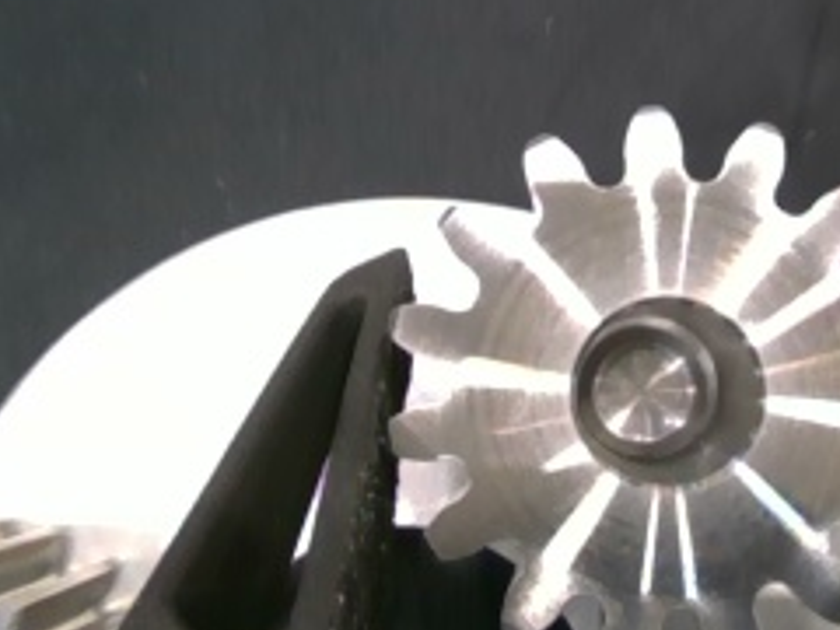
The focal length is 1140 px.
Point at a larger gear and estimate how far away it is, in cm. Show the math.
Position in the image: (659, 404)
Edge pixels: (672, 124), (672, 610)
Size in the image = 610 − 124 = 486 px
True size ≈ 4.2 cm
Depth = focal length × true size ÷ size in the image = 1140 × 4.2 ÷ 486 = 9.9 cm
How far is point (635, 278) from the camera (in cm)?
9.7
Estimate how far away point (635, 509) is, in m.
0.095
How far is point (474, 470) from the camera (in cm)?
9.5
